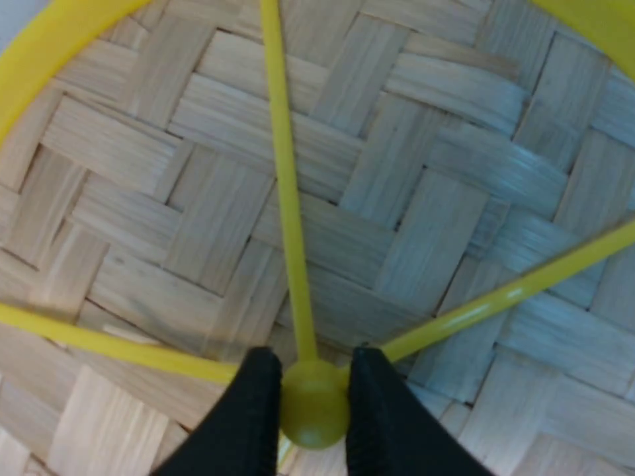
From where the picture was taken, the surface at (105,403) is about 5.5 in away.
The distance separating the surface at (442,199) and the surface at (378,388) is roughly 2.1 in.
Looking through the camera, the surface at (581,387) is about 5.0 in away.
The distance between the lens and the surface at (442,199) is 5.3 in.
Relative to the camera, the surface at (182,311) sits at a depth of 5.4 in.
